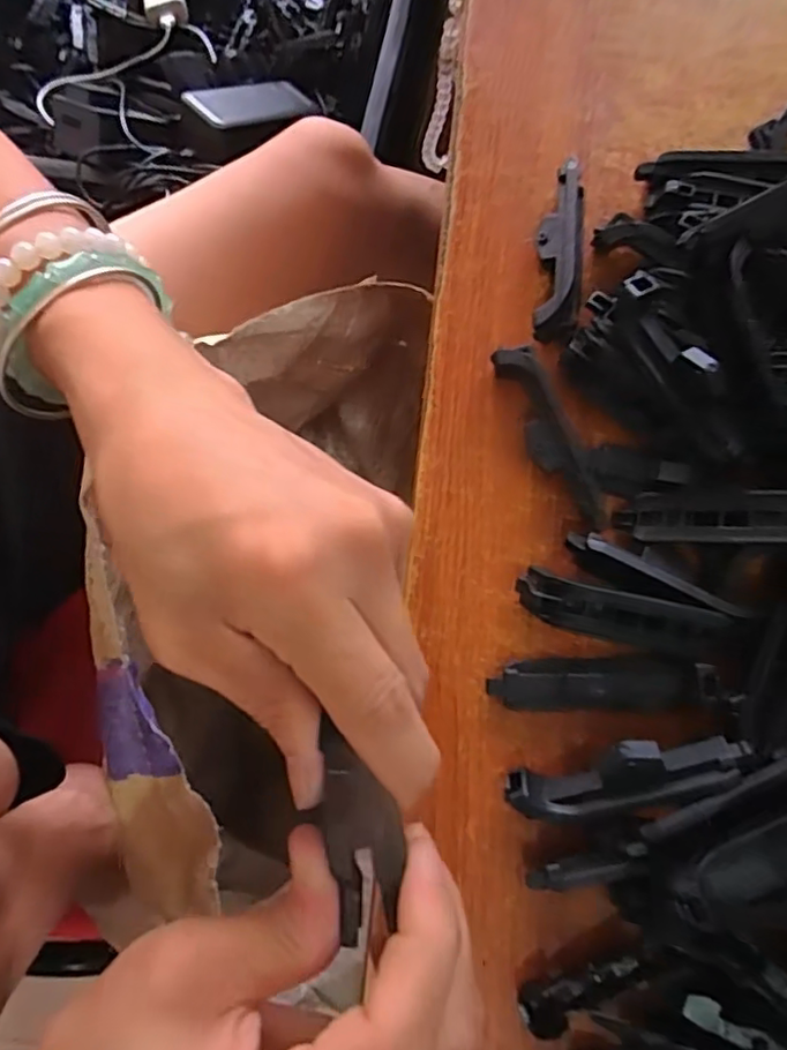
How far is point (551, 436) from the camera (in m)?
0.246
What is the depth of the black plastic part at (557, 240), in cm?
26.8
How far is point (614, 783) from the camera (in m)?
0.215
